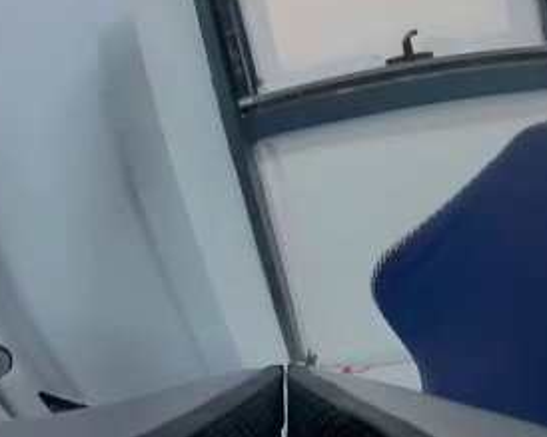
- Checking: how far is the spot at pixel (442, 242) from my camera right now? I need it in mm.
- 261 mm.
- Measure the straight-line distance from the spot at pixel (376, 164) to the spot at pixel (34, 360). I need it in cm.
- 142.7 cm.
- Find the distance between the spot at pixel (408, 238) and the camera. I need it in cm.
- 30.5 cm.
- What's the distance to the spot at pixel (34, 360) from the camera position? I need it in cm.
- 97.2 cm.
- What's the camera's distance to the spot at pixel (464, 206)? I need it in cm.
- 24.1 cm.
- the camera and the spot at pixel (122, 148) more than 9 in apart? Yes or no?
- Yes.
